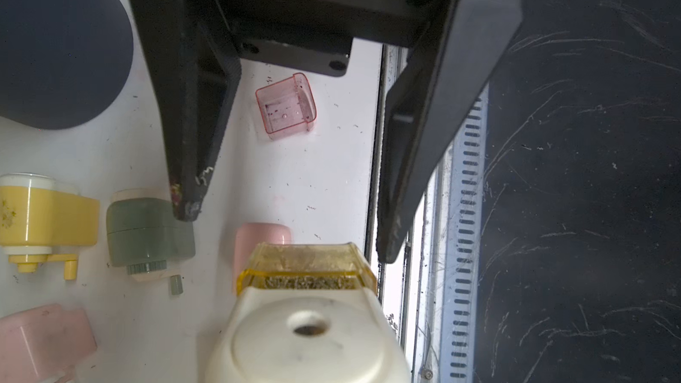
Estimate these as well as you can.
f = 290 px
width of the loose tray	6.7 cm.
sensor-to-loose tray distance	34.9 cm.
